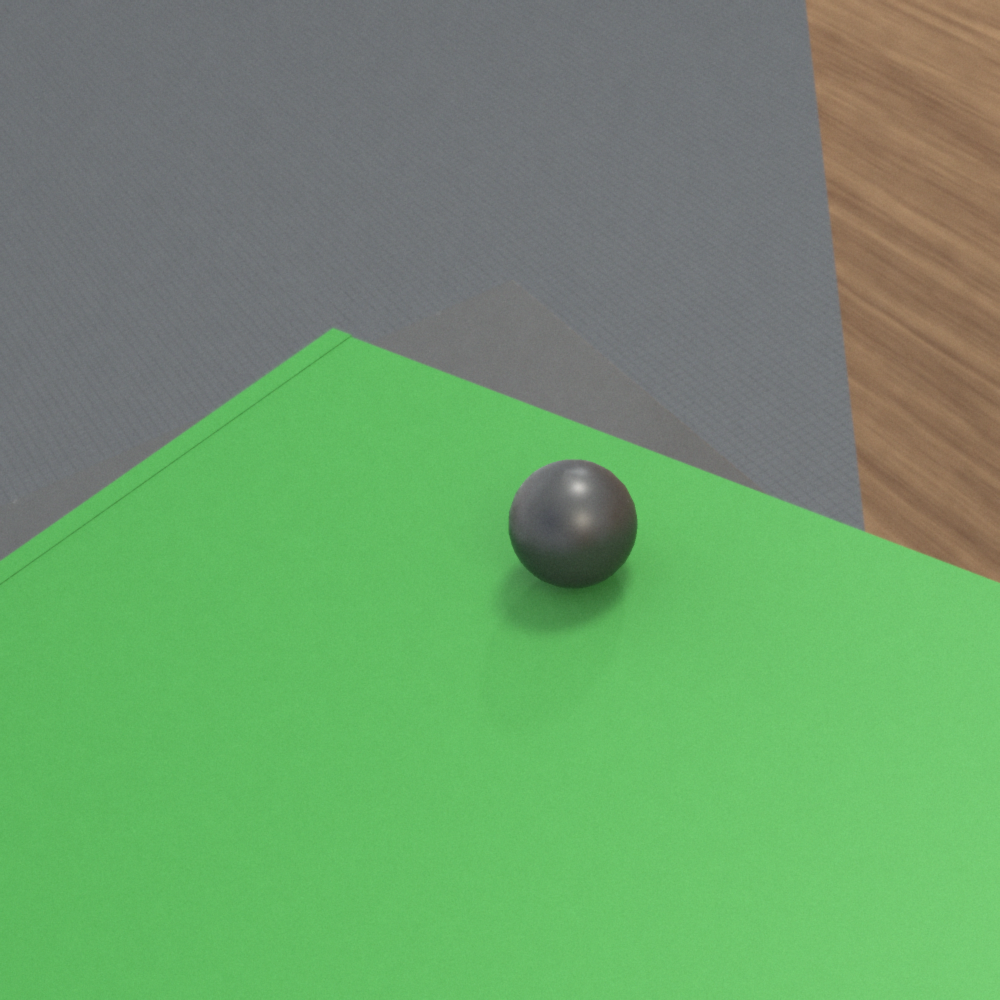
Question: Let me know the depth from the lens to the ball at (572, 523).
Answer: 60.4 centimeters

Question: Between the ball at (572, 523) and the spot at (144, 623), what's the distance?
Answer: 15.2 centimeters

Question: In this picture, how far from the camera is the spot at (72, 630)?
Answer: 66.4 centimeters

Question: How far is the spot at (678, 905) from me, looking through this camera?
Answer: 52.2 centimeters

